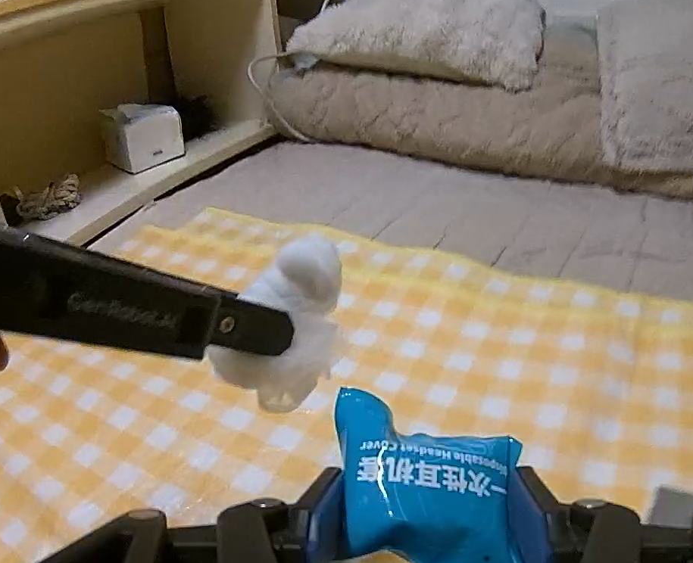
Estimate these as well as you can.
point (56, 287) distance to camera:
112 mm
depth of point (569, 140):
680 mm
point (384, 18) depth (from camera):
794 mm
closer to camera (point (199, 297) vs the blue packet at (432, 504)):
the blue packet at (432, 504)
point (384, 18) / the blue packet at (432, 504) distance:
815 mm
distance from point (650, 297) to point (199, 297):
424 mm
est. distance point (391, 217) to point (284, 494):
375 mm
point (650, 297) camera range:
438 mm
